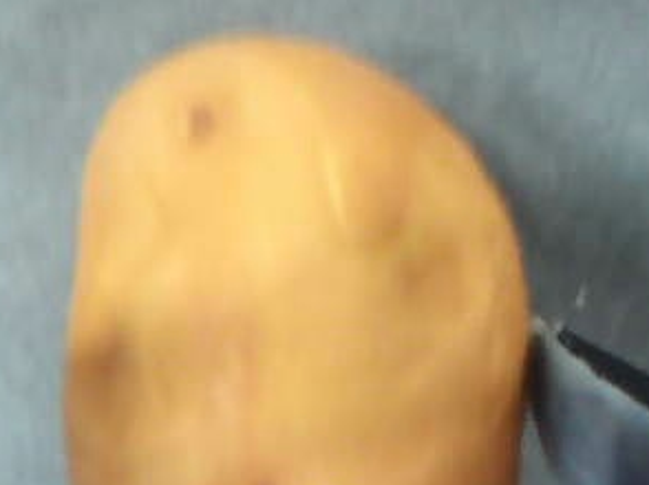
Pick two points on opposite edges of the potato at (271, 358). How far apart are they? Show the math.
Physical span ≈ 5.4 cm
Edges: (69, 350), (521, 370)
Span in the image = sqrt((521 - 69)^2 + (370 - 350)^2) = 452 px
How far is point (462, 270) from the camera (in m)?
0.111
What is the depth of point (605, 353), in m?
0.122
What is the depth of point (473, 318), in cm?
10.9
